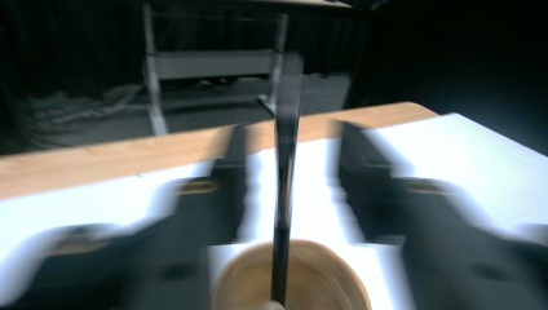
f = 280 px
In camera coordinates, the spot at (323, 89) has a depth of 244 centimeters.
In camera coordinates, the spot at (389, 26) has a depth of 125 centimeters.
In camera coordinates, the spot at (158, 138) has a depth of 39 centimeters.
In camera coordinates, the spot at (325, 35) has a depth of 241 centimeters.
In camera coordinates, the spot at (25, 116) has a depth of 131 centimeters.
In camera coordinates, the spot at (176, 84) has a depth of 207 centimeters.
